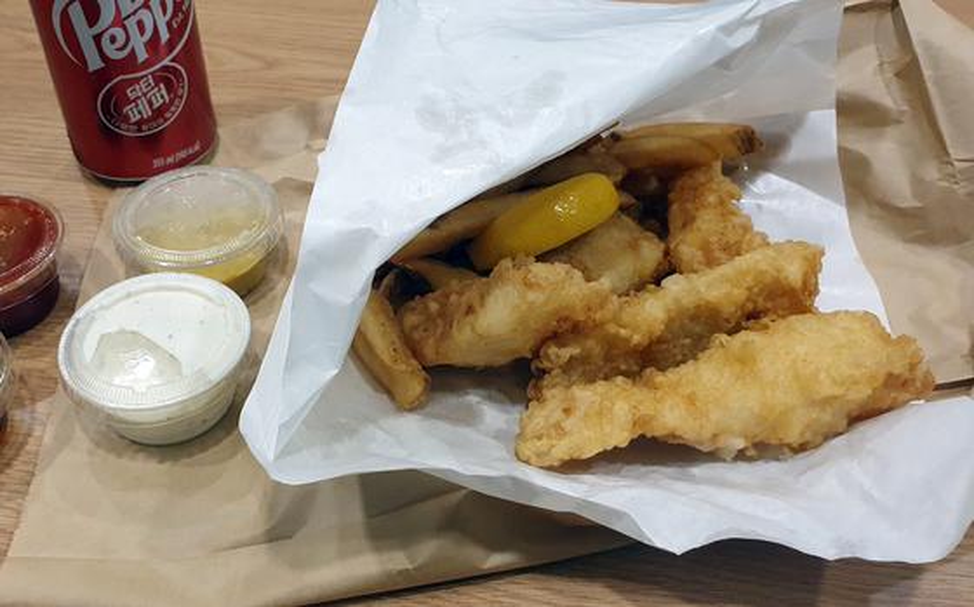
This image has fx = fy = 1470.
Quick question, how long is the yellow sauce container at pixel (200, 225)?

about 6.7 cm

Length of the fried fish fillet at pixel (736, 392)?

about 12.9 cm

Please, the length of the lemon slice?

about 5.5 cm

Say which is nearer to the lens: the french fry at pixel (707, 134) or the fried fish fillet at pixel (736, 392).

the fried fish fillet

